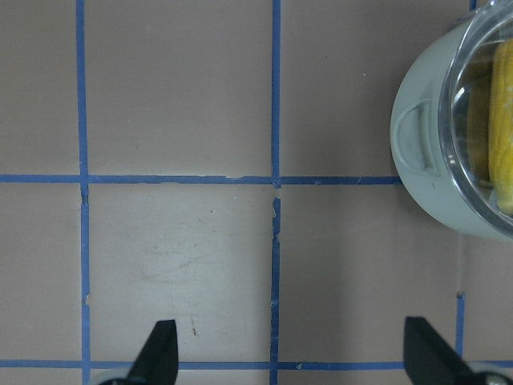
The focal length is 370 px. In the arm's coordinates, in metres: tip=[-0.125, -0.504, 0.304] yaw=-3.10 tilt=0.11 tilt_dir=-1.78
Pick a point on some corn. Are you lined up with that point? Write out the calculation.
Corn: at (501, 94)
Going straight down, the gripper lands at: (264, 238)
Error right in the image ≈ 0.245 m
Error up in the image ≈ 0.156 m
Image right, in the arm's axes = (cos(yaw), sin(yaw)) = (cos(-3.10), sin(-3.10)) = (-0.999, -0.042)
Image up, in the arm's axes = (-sin(yaw), cos(yaw)) = (0.042, -0.999)
Move = error right * image right + error up * image up = 0.245 * (-0.999, -0.042) + 0.156 * (0.042, -0.999) = (-0.238, -0.166) m
New position = tip + move = (-0.125, -0.504) + (-0.238, -0.166) = (-0.363, -0.670) m
Length of the move = sqrt((-0.238)^2 + (-0.166)^2) = 0.290 m
Lined up (within 0.02 m)? 0.290 >= 0.02, so no
